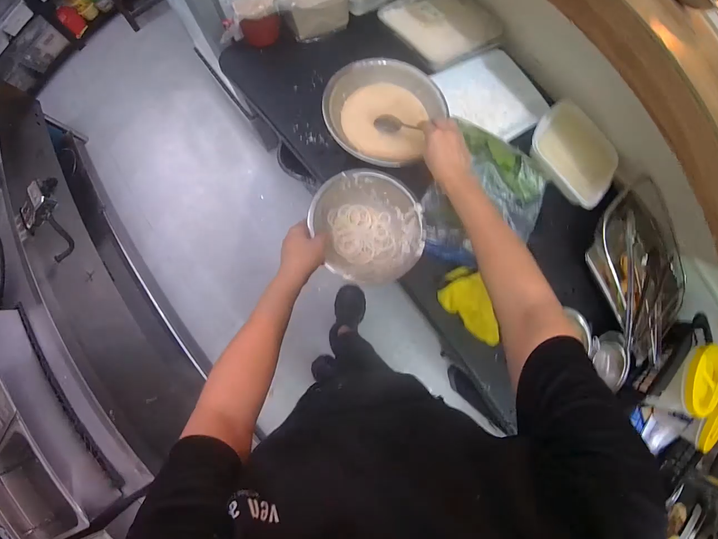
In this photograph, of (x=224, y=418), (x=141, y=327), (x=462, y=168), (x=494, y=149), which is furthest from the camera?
(x=141, y=327)

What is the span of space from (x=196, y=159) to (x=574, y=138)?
145.0 centimetres

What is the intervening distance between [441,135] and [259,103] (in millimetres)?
417

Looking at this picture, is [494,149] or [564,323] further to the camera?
[494,149]

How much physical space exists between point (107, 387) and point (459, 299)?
2.590ft

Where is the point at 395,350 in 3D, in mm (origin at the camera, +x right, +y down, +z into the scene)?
(167, 361, 1502)

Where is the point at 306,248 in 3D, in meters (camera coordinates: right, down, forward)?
(-0.075, -0.031, 0.491)

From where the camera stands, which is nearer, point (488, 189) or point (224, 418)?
point (224, 418)

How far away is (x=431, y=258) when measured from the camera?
625 mm

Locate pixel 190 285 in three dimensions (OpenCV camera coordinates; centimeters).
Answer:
(-69.7, 6.5, 129.9)

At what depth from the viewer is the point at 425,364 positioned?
140.4 cm

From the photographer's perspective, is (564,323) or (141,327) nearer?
(564,323)

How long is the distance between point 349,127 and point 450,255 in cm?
30.9

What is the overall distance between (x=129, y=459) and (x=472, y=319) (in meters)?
0.761

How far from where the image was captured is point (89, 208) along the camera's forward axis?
3.573ft

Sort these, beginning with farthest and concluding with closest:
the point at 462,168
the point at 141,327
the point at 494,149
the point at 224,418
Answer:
the point at 141,327
the point at 494,149
the point at 462,168
the point at 224,418

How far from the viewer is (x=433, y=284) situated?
627mm

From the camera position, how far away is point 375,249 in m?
0.610

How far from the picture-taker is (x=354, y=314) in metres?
1.307

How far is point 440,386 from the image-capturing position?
1.300 meters

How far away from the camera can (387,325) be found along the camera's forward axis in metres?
1.542

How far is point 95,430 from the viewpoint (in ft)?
1.738

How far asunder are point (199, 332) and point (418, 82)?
3.747ft
